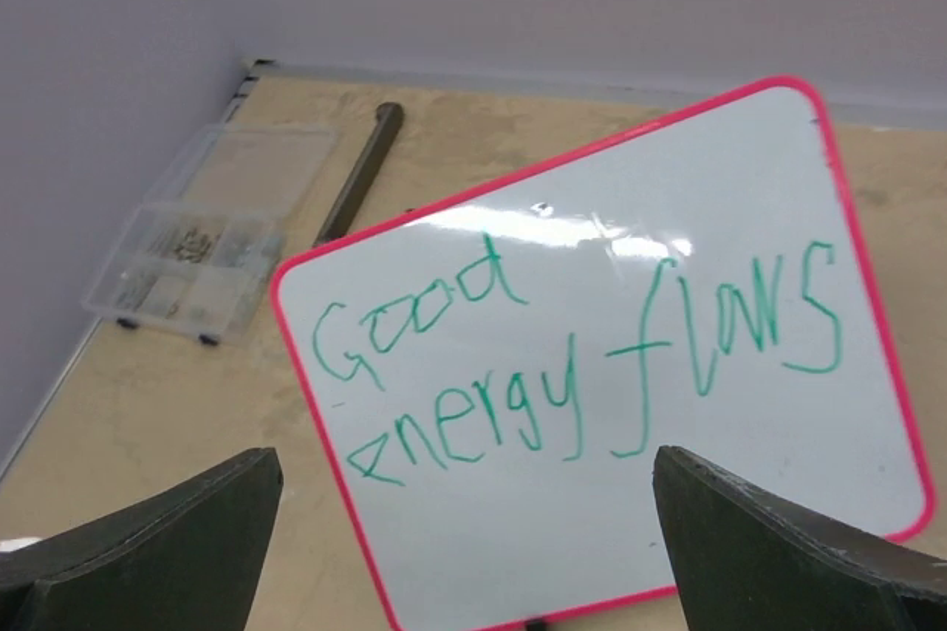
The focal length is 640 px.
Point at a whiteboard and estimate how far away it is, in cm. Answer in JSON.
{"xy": [618, 308], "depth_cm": 38.4}
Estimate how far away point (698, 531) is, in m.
0.117
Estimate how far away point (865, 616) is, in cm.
6.7
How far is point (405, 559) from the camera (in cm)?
43.1
